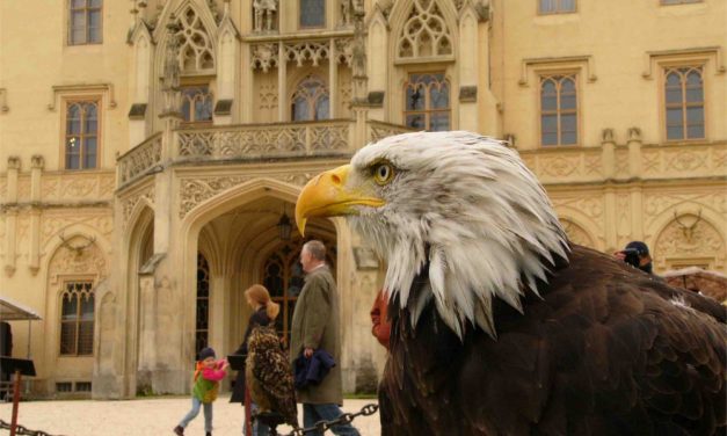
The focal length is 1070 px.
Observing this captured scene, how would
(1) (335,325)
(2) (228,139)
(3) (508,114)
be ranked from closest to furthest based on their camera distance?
(1) (335,325), (2) (228,139), (3) (508,114)

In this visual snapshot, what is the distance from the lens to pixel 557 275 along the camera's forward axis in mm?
3105

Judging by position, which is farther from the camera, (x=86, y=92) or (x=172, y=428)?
(x=86, y=92)

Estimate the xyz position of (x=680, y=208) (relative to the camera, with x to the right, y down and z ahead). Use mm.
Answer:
(7203, -224, 24438)

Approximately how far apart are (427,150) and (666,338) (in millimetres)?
932

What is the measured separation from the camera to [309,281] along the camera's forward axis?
854 centimetres

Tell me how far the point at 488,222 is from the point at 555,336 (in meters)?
0.38

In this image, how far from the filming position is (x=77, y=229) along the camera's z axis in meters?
27.2

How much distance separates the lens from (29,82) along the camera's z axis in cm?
2820

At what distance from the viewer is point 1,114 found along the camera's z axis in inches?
1110

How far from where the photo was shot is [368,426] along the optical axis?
43.6ft

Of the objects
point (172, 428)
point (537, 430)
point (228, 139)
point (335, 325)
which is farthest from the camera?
point (228, 139)

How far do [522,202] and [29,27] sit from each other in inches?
1080

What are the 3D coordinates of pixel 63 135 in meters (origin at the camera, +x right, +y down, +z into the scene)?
(-7.80, -2.15, 27.91)

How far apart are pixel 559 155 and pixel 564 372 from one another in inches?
896

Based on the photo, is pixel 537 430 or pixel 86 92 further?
pixel 86 92

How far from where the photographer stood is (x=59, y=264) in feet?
89.8

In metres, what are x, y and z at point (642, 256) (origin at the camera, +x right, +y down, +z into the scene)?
(1.69, 0.24, 6.51)

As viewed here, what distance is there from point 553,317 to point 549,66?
77.9 feet

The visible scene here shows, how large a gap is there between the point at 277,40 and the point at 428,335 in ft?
75.5

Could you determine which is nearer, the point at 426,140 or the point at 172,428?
the point at 426,140

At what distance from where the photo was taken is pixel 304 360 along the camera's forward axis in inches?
332

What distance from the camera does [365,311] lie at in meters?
20.5
